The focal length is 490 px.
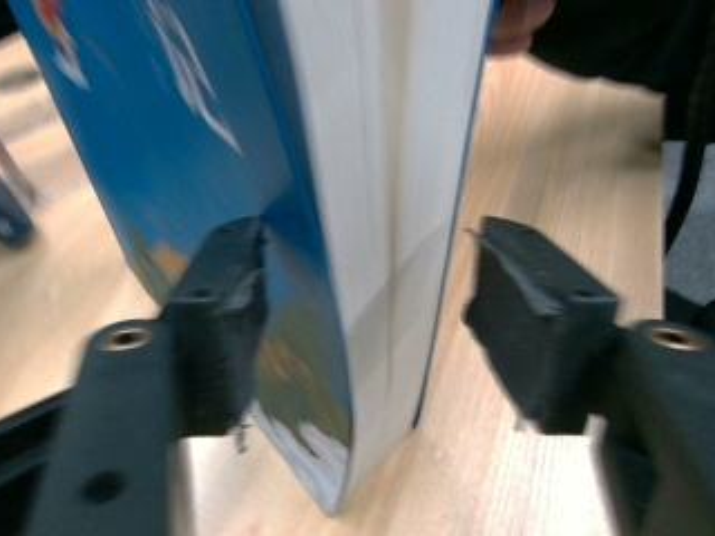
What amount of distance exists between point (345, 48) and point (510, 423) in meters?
0.158

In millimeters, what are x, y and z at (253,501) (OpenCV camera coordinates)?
(-37, 84, 171)

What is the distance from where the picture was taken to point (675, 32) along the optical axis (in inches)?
9.88

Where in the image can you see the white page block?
(380, 135)

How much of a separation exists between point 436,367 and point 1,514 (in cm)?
16.7

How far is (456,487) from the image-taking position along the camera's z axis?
0.173 metres

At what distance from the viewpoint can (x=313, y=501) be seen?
0.562 ft

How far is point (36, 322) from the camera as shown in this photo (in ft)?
0.749

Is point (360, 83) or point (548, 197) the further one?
point (548, 197)

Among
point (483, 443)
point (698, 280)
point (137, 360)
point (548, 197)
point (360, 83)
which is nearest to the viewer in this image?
point (137, 360)

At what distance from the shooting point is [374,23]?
0.082 metres

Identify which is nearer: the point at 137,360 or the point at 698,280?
the point at 137,360

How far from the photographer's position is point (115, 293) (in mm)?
239

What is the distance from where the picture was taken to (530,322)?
0.081 metres

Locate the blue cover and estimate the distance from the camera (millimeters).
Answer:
[202, 168], 121 millimeters

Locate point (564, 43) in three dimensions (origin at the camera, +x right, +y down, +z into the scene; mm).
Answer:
(108, -118, 257)

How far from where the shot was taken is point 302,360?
0.439 feet

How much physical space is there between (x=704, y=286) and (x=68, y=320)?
1.342 meters

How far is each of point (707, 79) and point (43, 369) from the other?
1.186ft
